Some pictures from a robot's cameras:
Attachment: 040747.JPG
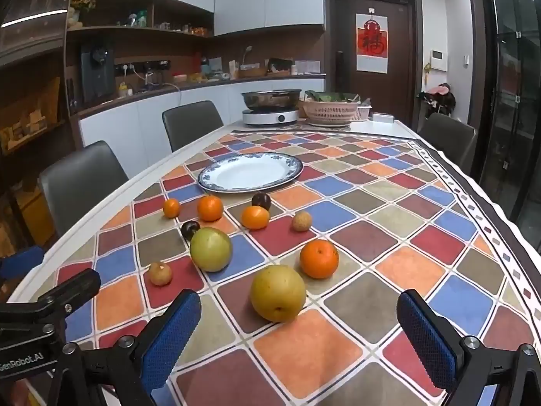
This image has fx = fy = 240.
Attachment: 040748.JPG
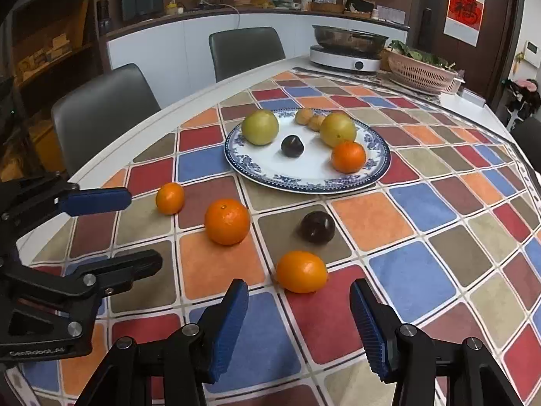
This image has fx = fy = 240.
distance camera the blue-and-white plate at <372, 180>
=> 24.9 centimeters
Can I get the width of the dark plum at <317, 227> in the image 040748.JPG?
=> 3.1 centimeters
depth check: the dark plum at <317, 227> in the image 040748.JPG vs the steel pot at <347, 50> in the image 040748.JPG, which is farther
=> The steel pot
